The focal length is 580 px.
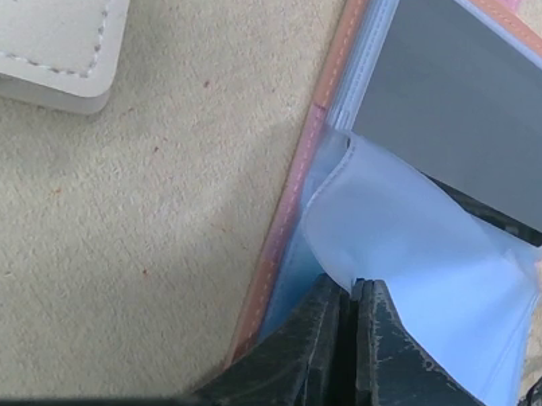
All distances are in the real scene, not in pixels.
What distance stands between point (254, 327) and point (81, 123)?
2.47 inches

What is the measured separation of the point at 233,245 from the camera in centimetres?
14.7

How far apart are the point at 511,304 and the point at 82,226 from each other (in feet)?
0.42

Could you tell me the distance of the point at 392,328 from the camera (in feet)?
0.33

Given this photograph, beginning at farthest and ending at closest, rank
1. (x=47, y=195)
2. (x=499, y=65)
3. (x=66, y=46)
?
1. (x=499, y=65)
2. (x=47, y=195)
3. (x=66, y=46)

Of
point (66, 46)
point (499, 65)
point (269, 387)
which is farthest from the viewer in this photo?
point (499, 65)

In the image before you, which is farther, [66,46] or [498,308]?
[498,308]

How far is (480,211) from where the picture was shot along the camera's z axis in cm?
17.3

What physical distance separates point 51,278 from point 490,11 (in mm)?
147

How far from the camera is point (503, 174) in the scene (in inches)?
6.95

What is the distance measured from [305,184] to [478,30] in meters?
0.07

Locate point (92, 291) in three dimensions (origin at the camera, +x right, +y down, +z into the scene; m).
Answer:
(-0.037, 0.019, 0.134)

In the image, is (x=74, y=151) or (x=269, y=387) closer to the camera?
(x=269, y=387)

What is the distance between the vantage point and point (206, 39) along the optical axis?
0.14m

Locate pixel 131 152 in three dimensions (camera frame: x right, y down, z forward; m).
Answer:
(-0.030, -0.011, 0.136)

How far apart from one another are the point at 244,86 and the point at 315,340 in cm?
7.3

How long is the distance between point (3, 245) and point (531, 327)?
167 mm

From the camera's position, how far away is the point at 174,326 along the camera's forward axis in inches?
5.58

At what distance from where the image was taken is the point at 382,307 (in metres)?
0.11

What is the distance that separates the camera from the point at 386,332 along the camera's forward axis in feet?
0.33

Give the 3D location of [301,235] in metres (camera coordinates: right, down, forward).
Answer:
(0.008, 0.008, 0.149)

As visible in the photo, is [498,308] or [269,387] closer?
[269,387]

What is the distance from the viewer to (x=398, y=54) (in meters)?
0.16
